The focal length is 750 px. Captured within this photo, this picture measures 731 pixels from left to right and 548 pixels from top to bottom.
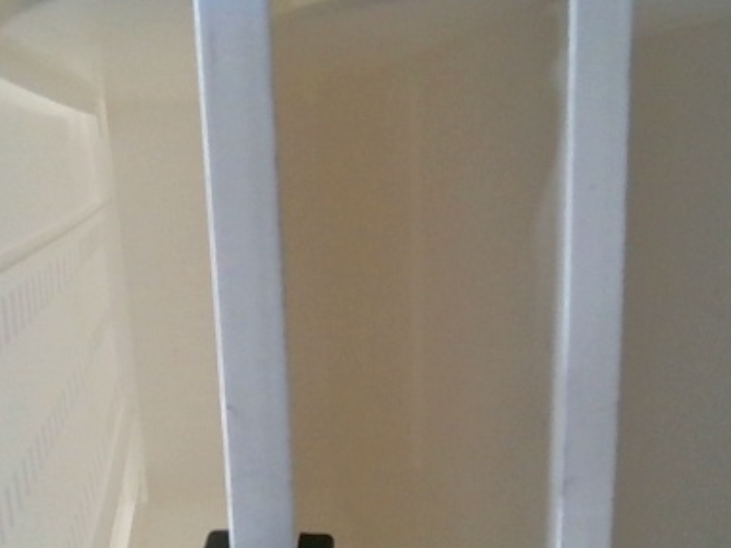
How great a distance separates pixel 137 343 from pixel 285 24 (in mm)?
335

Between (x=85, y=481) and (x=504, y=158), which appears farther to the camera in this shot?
(x=85, y=481)

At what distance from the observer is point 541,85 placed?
0.156m

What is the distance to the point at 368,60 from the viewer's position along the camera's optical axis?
240mm

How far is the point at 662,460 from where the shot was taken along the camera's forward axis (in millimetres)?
199

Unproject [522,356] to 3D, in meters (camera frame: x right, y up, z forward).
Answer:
(0.036, -0.019, 0.172)

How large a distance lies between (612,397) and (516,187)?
5.2 centimetres

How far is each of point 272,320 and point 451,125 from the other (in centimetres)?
10.5

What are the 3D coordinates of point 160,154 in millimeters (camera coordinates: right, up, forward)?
(-127, 74, 460)

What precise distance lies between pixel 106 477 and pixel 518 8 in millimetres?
302

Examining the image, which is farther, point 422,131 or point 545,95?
point 422,131

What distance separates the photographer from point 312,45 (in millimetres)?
217

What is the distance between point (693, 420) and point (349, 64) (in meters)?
0.150

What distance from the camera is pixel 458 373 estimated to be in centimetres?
21.6

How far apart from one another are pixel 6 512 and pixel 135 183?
0.302 m

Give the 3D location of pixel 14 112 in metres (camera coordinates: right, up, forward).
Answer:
(-0.106, 0.049, 0.221)

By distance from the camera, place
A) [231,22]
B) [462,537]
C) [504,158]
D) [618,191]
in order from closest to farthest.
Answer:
[231,22], [618,191], [504,158], [462,537]

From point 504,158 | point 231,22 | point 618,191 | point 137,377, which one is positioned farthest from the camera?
point 137,377

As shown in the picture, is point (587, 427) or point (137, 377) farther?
point (137, 377)

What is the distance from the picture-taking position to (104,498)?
348mm

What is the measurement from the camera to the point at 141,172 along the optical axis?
0.460 m

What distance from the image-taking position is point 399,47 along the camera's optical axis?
0.213 metres

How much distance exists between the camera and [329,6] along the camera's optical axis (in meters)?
0.169
